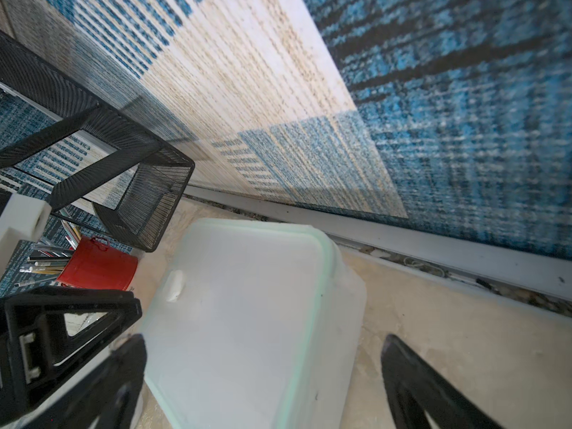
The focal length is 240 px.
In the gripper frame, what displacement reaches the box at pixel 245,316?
Left: 0.5 inches, down: 1.5 inches, forward: 2.0 inches.

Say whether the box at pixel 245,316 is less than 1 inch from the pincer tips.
No.

